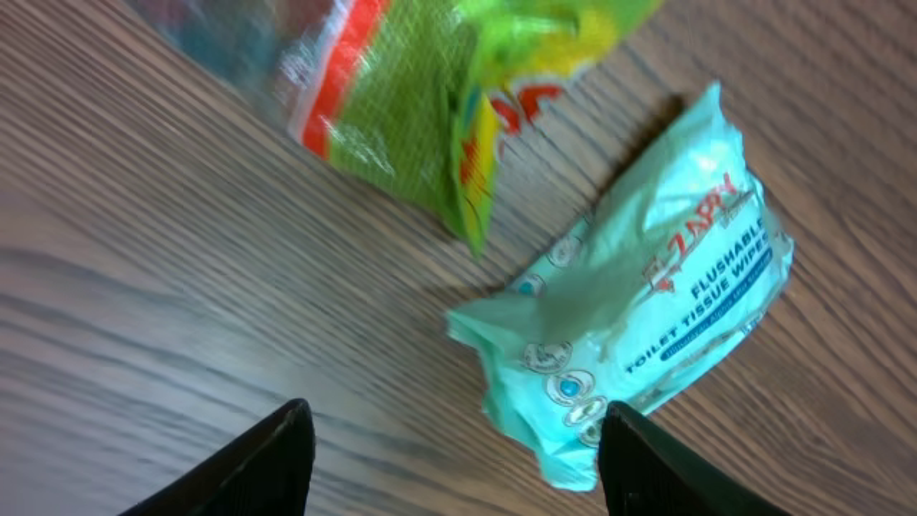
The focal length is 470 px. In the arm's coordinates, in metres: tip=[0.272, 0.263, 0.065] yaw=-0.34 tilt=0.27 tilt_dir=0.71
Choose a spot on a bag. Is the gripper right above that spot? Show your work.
Bag: at (635, 306)
Spot straight below the gripper: (426, 313)
Error right in the image ≈ 0.054 m
Error up in the image ≈ 0.015 m
Image right, in the arm's axes = (cos(yaw), sin(yaw)) = (cos(-0.34), sin(-0.34)) = (0.943, -0.333)
Image up, in the arm's axes = (-sin(yaw), cos(yaw)) = (0.333, 0.943)
Move = error right × image right + error up × image up = 0.054 × (0.943, -0.333) + 0.015 × (0.333, 0.943) = (0.056, -0.004) m
New position = tip + move = (0.272, 0.263) + (0.056, -0.004) = (0.328, 0.259) m
Length of the move = √(0.056² + (-0.004)²) = 0.056 m
Lined up (within 0.02 m)? 0.056 ≥ 0.02, so no
